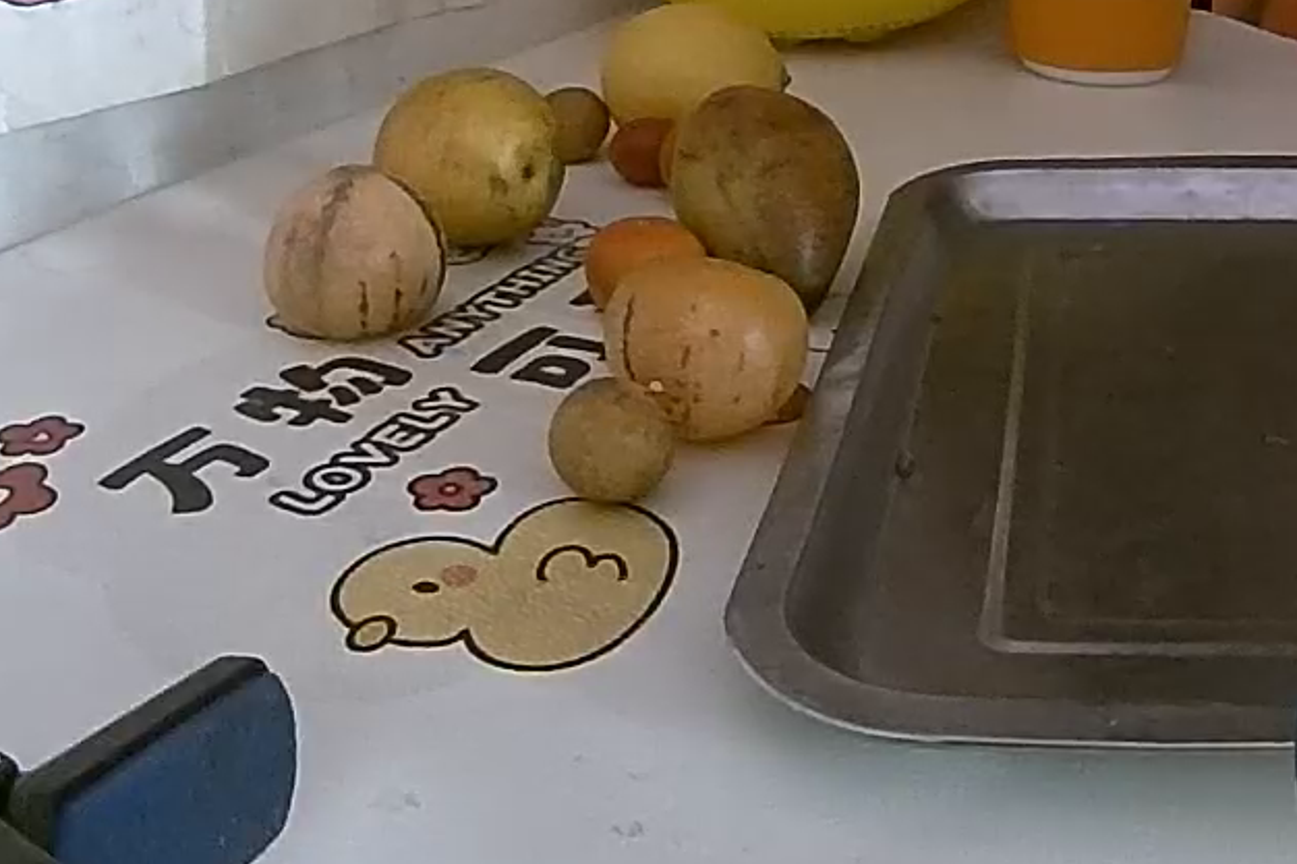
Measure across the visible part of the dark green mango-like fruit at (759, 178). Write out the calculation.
True size ≈ 5.6 cm
Endpoints: (671, 132), (855, 228)
Apparent size = √((855 - 671)² + (228 - 132)²) = 208 px
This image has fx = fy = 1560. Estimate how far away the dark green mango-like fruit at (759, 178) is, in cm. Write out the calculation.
Distance from the camera = focal length × true size / apparent size = 1560 × 5.6 / 208 = 42.0 cm
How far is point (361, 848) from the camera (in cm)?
21.7
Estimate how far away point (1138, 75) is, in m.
0.636
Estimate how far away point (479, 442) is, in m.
0.341
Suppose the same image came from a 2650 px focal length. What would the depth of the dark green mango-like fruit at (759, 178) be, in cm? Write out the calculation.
Distance from the camera = focal length × true size / apparent size = 2650 × 5.6 / 208 = 71.3 cm
